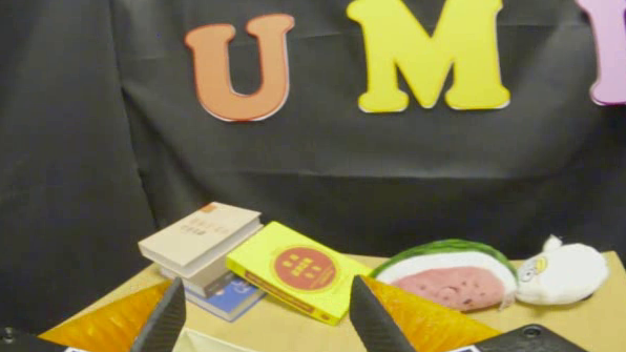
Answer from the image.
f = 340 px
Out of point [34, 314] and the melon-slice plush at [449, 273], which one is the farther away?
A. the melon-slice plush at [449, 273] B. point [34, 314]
B
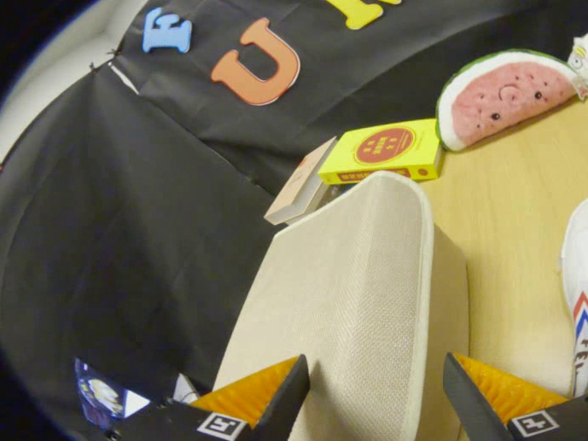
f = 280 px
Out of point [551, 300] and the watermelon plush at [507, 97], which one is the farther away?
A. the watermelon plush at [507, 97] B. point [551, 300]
A
